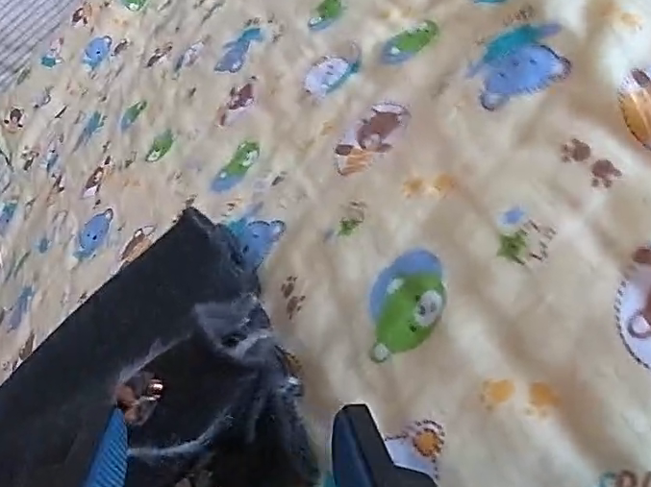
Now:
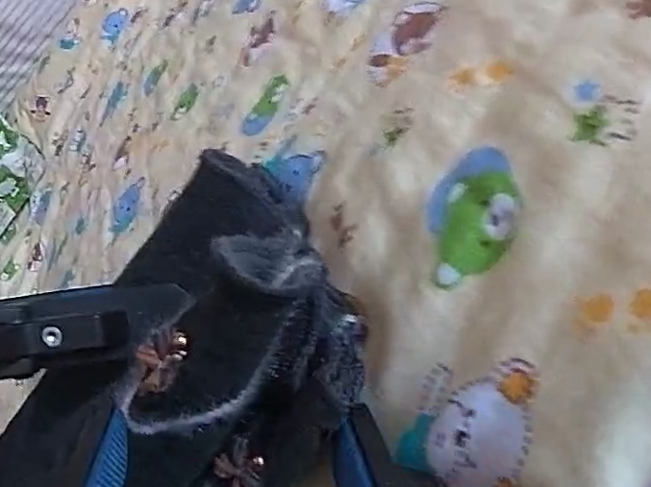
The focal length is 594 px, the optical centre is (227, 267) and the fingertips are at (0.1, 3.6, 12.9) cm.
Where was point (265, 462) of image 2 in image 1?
out of view
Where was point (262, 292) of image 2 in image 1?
[231, 361]
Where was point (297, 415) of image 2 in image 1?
[240, 450]
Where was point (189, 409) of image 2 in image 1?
[155, 442]
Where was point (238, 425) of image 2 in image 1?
[194, 459]
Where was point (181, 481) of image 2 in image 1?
out of view
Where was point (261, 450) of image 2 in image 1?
[219, 483]
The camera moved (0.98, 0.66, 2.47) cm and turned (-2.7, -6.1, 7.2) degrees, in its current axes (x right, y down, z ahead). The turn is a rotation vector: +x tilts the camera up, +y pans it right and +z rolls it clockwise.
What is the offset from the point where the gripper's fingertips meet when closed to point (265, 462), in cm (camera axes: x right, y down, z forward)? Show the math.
Same point in image 1: out of view, so can't triangulate
Estimated depth: about 11.9 cm
Right of the camera: about 0.8 cm
Down from the camera: about 4.1 cm
Offset = (right, down, depth) - fingertips = (0.8, 4.1, 11.9) - (0.1, 3.6, 12.9) = (0.7, 0.5, -1.0) cm
Between the fingers? yes
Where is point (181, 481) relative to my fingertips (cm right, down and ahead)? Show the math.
Same point in image 1: out of view, so can't triangulate
Estimated depth: about 13.1 cm
Right of the camera: about -1.1 cm
Down from the camera: about 5.0 cm
Offset = (right, down, depth) - fingertips = (-1.1, 5.0, 13.1) - (0.1, 3.6, 12.9) = (-1.2, 1.4, 0.2) cm
Between the fingers? maybe
